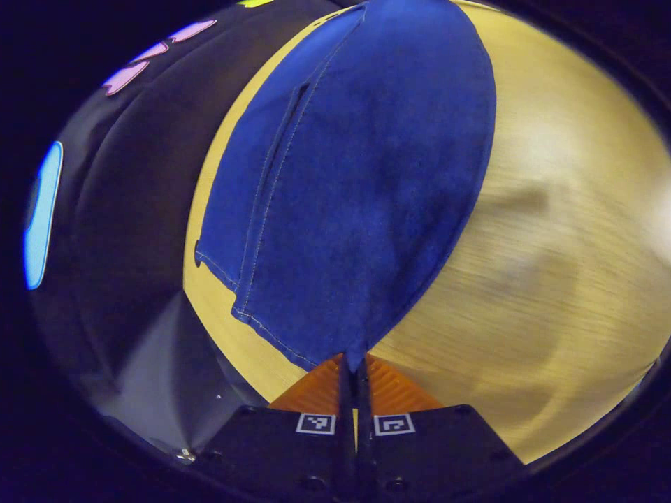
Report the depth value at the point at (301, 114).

161mm

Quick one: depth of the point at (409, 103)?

104mm

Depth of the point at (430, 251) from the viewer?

106mm

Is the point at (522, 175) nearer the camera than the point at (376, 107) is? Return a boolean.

True

